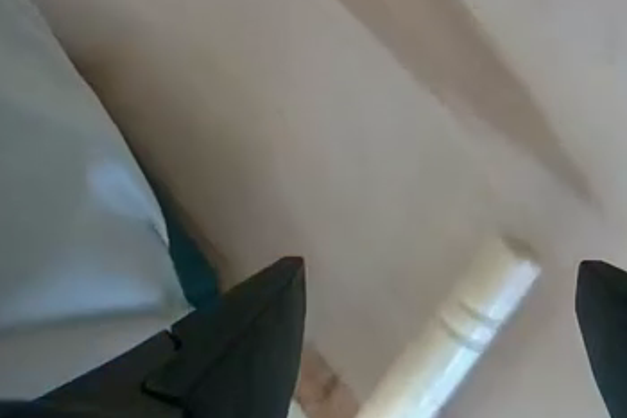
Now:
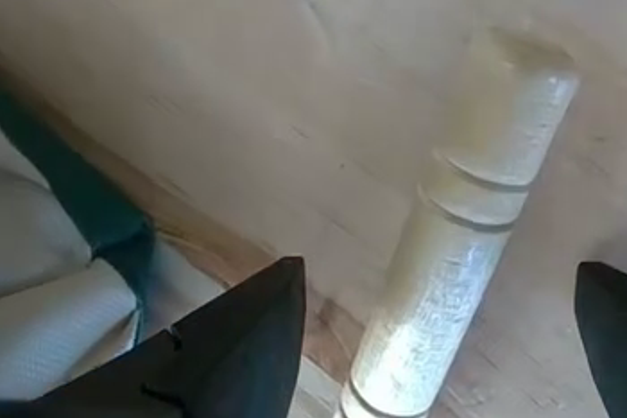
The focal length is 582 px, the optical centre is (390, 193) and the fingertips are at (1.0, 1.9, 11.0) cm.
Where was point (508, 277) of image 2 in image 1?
[469, 389]
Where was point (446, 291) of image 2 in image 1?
[434, 379]
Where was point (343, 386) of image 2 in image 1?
out of view
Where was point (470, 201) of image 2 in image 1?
[461, 322]
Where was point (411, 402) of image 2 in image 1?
out of view
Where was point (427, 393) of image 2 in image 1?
out of view
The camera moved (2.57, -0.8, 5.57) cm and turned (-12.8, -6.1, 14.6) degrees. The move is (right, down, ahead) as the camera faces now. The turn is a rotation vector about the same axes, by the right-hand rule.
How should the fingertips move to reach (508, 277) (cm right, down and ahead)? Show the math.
Match in image 1: (469, 389)
Lens distortion: small
With the camera's turn undone = (469, 389) rotated by (12.8, 6.1, -14.6) degrees = (558, 223)
Shift in y = 223 − 277 = -54 px
Pixels from centre = 223 − 193 = 30 px
Depth = (focal length × move down − pixels from centre × move ahead) / shift = (582 × (-0.8) − 30 × 5.57) / (-54) = (-465.6 − 167.1) / (-54) = -632.7 / (-54) = 11.7 cm
Right of the camera = (x − centre x) × depth / focal length = (508 − 390) × 11.7 / 582 = 2.4 cm
Down from the camera = (y − centre y) × depth / focal length = (277 − 193) × 11.7 / 582 = 1.7 cm
Offset = (right, down, depth) − fingertips = (2.4, 1.7, 11.7) − (1.0, 1.9, 11.0) = (1.4, -0.2, 0.7) cm
Between the fingers? maybe
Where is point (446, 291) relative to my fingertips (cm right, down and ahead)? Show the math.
Match in image 1: (434, 379)
Lens distortion: small
With the camera's turn undone = (434, 379) rotated by (12.8, 6.1, -14.6) degrees = (522, 222)
Shift in x = 522 − 446 = 76 px
Pixels from centre = 522 − 390 = 132 px
Depth = (focal length × move right − pixels from centre × move ahead) / shift = (582 × 2.57 − 132 × 5.57) / 76 = (1495.74 − 735.24) / 76 = 760.5 / 76 = 10.0 cm
Right of the camera = (x − centre x) × depth / focal length = (446 − 390) × 10.0 / 582 = 1.0 cm
Down from the camera = (y − centre y) × depth / focal length = (291 − 193) × 10.0 / 582 = 1.7 cm
Offset = (right, down, depth) − fingertips = (1.0, 1.7, 10.0) − (1.0, 1.9, 11.0) = (0.0, -0.2, -1.0) cm
Between the fingers? yes
